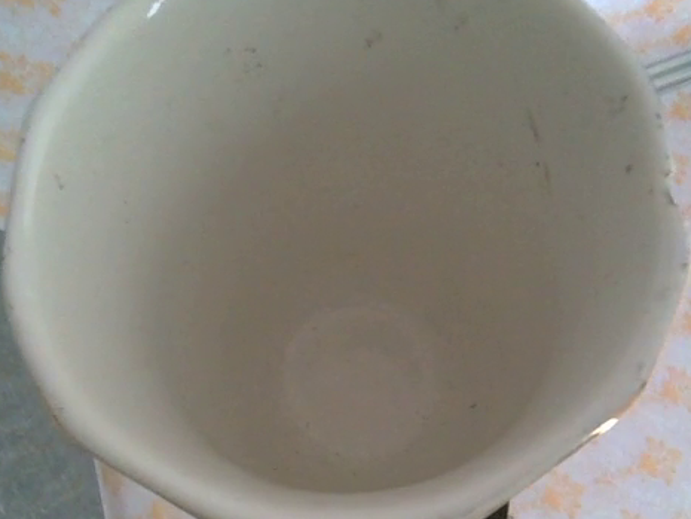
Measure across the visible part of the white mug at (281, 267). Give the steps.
True size ≈ 7.9 cm
Edge pixels: (5, 267), (687, 267)
Size in the image = 687 - 5 = 682 px
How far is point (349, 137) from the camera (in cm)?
11.0
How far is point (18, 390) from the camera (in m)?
0.617
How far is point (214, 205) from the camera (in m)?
0.107
